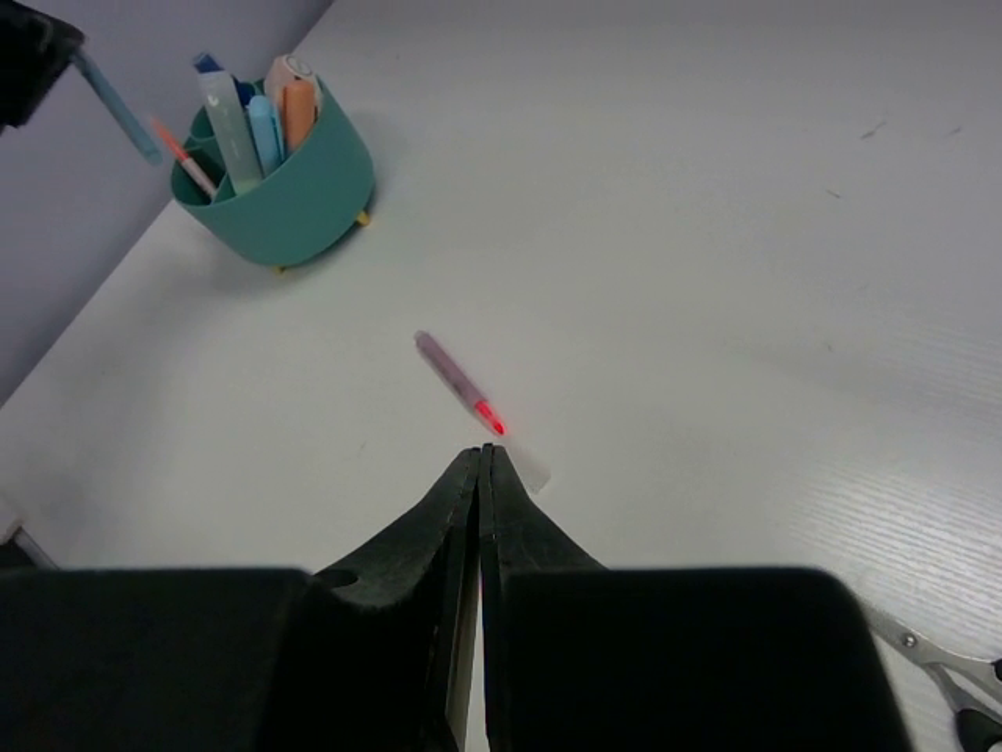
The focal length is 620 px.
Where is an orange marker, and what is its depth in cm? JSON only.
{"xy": [298, 94], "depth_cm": 43.0}
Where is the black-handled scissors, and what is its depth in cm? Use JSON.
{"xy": [976, 721], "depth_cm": 23.3}
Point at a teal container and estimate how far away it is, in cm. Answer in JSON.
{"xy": [284, 223], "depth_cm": 46.9}
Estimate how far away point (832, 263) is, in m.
0.343
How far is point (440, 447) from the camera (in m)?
0.383
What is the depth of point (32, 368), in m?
0.634
